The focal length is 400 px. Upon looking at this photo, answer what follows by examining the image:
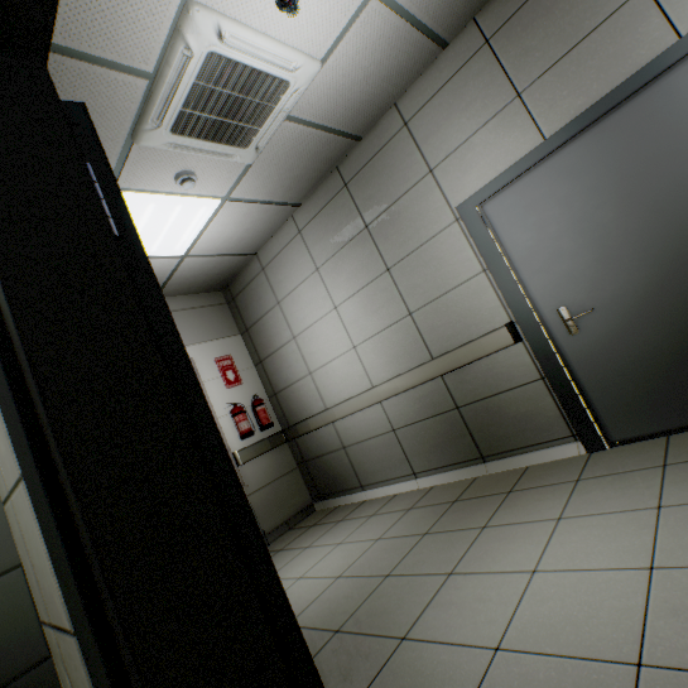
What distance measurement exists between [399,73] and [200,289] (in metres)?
3.53

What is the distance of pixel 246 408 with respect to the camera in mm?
5311

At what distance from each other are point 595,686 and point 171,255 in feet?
14.6

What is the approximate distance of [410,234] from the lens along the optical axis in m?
3.70

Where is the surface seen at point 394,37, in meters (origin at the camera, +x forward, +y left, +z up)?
(2.84, -0.36, 2.17)

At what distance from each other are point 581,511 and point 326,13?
10.8 ft

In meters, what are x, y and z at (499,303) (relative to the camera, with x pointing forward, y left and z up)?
(3.31, -1.27, 0.33)

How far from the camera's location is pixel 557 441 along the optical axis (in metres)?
3.23

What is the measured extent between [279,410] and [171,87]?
3.93m

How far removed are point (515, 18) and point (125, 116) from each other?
9.00ft

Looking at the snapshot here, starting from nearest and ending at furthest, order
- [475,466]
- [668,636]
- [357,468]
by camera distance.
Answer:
[668,636], [475,466], [357,468]

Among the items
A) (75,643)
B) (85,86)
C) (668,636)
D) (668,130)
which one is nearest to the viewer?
(75,643)

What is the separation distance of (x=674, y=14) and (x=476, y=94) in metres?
1.18

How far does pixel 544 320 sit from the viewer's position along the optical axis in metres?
3.09

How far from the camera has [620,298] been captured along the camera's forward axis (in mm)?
2759

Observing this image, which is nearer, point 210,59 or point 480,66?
point 210,59

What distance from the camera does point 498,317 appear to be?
3339mm

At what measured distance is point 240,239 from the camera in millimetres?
4595

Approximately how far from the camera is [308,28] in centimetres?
249

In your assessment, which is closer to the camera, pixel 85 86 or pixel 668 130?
pixel 85 86

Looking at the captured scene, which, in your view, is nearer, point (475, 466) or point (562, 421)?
point (562, 421)

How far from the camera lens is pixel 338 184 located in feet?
13.5

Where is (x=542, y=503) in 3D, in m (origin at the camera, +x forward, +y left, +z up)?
(2.63, -1.29, -1.03)
